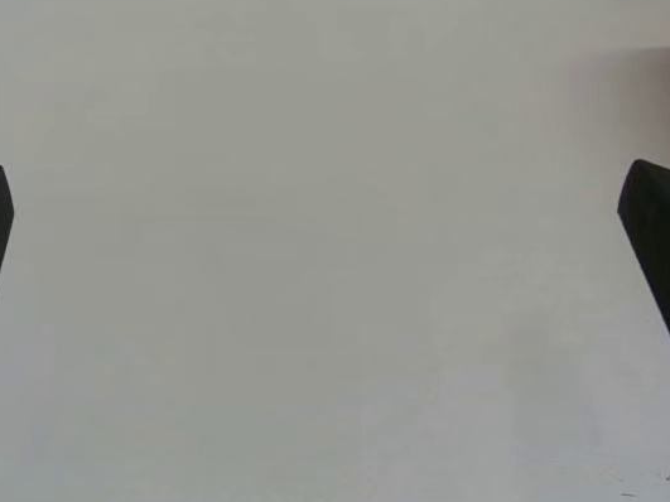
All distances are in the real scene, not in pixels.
range the spot at <30, 288> to the spot at <263, 174>: 12 cm
the spot at <30, 288>/the spot at <1, 122> farther from lens: the spot at <1, 122>
the spot at <244, 227> to the spot at <1, 122> dist: 16 cm
3D dist the spot at <237, 400> to the spot at <611, 56>: 30 cm
the spot at <263, 174> depth from viewpoint: 40 cm
estimated depth of the spot at <244, 227>: 38 cm
